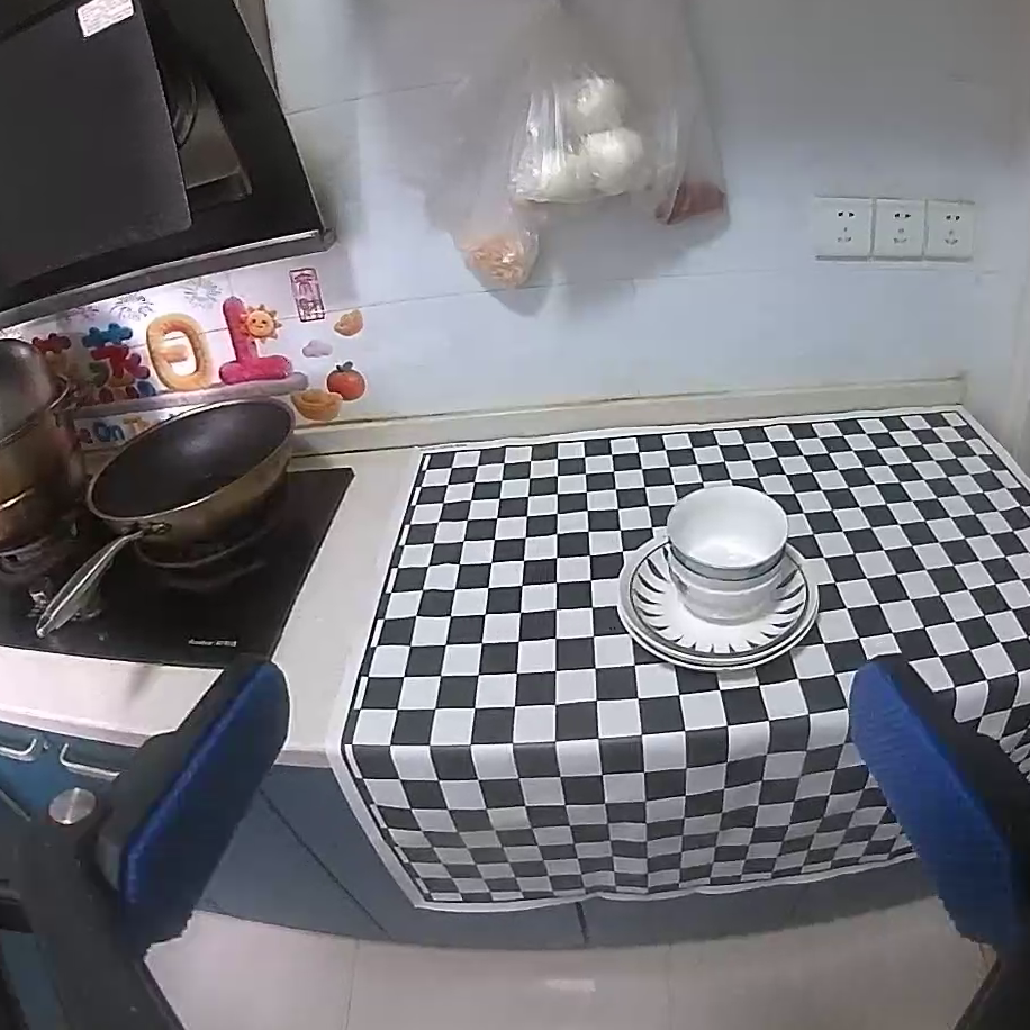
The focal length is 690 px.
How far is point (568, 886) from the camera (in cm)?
68.3
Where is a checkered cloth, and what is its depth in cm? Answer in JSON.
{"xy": [525, 755], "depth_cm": 55.8}
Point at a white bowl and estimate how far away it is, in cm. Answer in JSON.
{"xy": [725, 532], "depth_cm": 64.8}
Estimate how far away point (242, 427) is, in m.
0.903
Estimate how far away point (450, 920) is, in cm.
87.3
